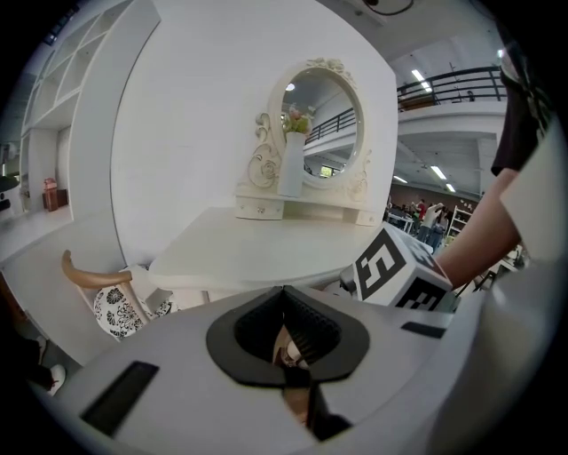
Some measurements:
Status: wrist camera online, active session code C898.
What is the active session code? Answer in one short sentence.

The active session code is C898.

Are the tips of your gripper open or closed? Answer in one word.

Closed

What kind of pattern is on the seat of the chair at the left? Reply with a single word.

Floral

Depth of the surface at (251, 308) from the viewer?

0.071 meters

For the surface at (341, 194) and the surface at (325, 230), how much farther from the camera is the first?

0.199 meters

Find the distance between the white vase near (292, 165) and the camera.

0.470 meters

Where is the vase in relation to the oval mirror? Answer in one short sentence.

The vase is in front of the mirror, towards its left side.

